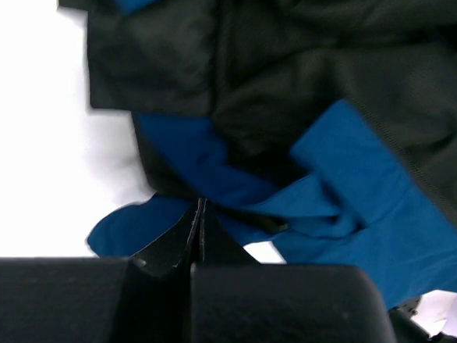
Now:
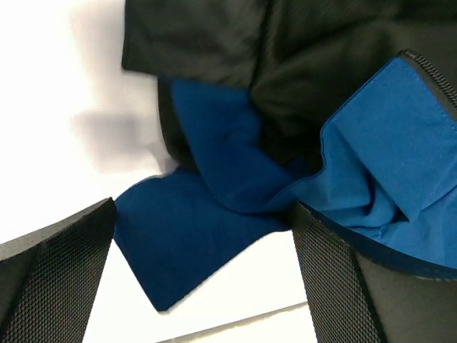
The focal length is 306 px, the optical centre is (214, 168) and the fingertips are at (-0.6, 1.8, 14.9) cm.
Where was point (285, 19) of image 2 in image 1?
[232, 53]
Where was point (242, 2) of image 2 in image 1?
[190, 44]
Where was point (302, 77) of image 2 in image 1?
[256, 102]
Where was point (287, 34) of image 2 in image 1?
[236, 66]
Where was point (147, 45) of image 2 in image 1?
[110, 86]
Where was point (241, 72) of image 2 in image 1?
[198, 102]
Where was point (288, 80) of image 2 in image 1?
[243, 106]
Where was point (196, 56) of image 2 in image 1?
[156, 92]
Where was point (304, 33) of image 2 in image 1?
[252, 64]
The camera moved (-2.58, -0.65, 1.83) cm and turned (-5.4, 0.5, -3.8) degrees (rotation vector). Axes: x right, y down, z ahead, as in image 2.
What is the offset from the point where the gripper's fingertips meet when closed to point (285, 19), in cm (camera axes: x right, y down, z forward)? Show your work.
In image 1: (232, 53)
Lens distortion: small
Without the rotation = (232, 53) rotated by (5.4, -0.5, 3.8) degrees = (239, 20)
Shift in x = 239 - 285 = -46 px
Pixels from centre = 239 - 214 = 25 px
Depth = (focal length * move right - pixels from centre * move ahead) / shift = (306 * (-2.58) - 25 * 1.83) / (-46) = (-789.48 - 45.75) / (-46) = -835.23 / (-46) = 18.2 cm
Right of the camera = (x - centre x) * depth / focal length = (285 - 214) * 18.2 / 306 = 4.2 cm
Down from the camera = (y - centre y) * depth / focal length = (19 - 168) * 18.2 / 306 = -8.9 cm
From the fingertips = (right, down, depth) - fingertips = (4.2, -8.9, 18.2) - (-0.6, 1.8, 14.9) = (4.8, -10.7, 3.3) cm
Between the fingers? no
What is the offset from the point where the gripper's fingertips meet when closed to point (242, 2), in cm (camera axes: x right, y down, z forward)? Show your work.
In image 1: (190, 44)
Lens distortion: small
Without the rotation = (190, 44) rotated by (5.4, -0.5, 3.8) degrees = (196, 7)
Shift in x = 196 - 242 = -46 px
Pixels from centre = 196 - 214 = -18 px
Depth = (focal length * move right - pixels from centre * move ahead) / shift = (306 * (-2.58) - (-18) * 1.83) / (-46) = (-789.48 - (-32.94)) / (-46) = -756.54 / (-46) = 16.4 cm
Right of the camera = (x - centre x) * depth / focal length = (242 - 214) * 16.4 / 306 = 1.5 cm
Down from the camera = (y - centre y) * depth / focal length = (2 - 168) * 16.4 / 306 = -8.9 cm
From the fingertips = (right, down, depth) - fingertips = (1.5, -8.9, 16.4) - (-0.6, 1.8, 14.9) = (2.1, -10.7, 1.5) cm
Between the fingers? no
